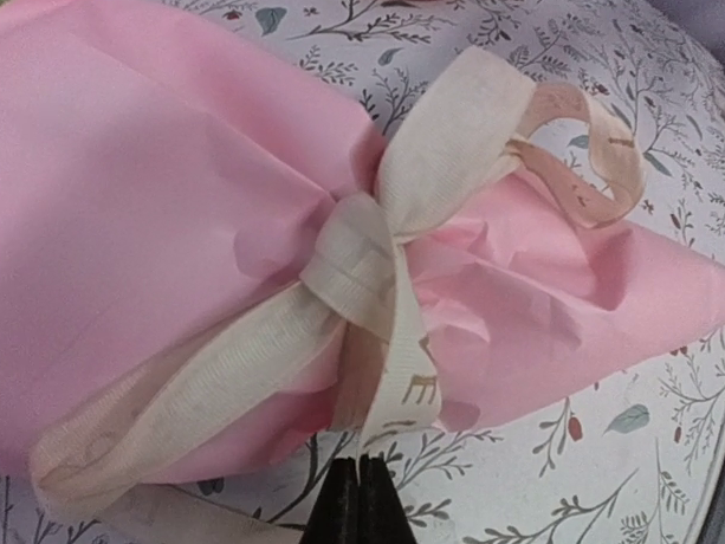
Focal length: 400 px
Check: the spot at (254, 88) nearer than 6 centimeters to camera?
No
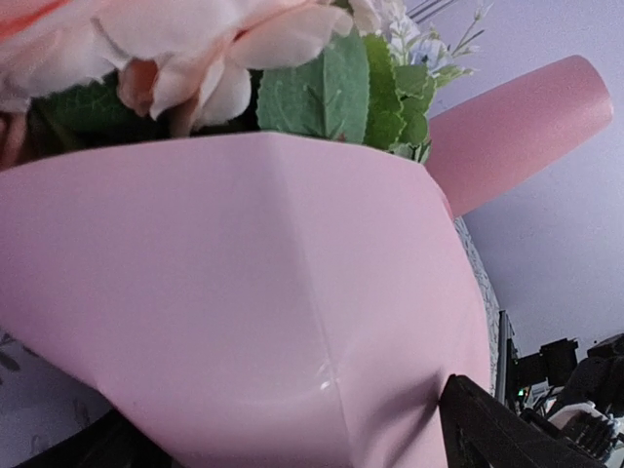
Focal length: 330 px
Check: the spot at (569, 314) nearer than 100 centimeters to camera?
Yes
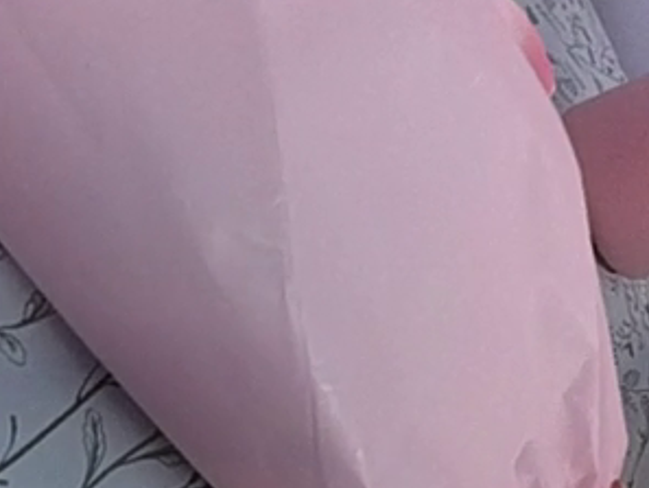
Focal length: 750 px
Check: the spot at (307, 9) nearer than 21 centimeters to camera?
Yes
